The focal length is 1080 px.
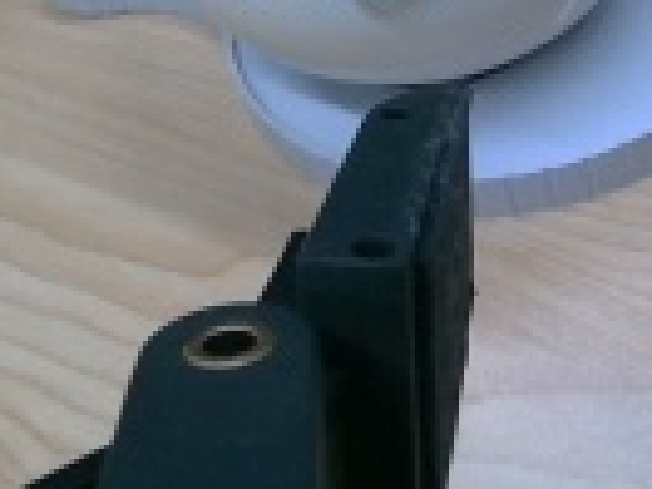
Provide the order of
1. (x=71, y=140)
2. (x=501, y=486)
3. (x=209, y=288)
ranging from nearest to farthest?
1. (x=501, y=486)
2. (x=209, y=288)
3. (x=71, y=140)

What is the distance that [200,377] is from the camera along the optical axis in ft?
0.234

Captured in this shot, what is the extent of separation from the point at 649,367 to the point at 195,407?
18.7 cm

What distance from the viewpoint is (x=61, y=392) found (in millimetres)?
283

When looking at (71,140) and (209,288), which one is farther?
(71,140)

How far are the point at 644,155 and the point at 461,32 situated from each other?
0.059m

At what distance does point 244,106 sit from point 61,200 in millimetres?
57

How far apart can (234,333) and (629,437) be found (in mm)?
173

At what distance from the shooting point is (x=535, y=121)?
274 millimetres

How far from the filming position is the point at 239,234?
299 millimetres

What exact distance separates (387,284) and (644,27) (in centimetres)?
23.3

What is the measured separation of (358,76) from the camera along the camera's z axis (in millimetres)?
267

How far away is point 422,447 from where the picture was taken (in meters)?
0.081

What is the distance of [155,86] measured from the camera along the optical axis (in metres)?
0.347

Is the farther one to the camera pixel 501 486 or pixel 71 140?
pixel 71 140

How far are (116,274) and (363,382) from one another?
23.1cm

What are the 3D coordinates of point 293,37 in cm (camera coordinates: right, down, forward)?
(-0.7, -4.9, 25.6)

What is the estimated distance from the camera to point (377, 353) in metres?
0.078

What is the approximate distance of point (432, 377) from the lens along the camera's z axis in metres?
0.080

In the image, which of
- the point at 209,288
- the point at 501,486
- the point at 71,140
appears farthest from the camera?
the point at 71,140

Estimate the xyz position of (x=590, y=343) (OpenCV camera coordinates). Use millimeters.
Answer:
(61, 23, 246)

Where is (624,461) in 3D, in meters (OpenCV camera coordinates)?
(0.064, 0.047, 0.226)

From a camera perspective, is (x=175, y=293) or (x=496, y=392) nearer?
(x=496, y=392)
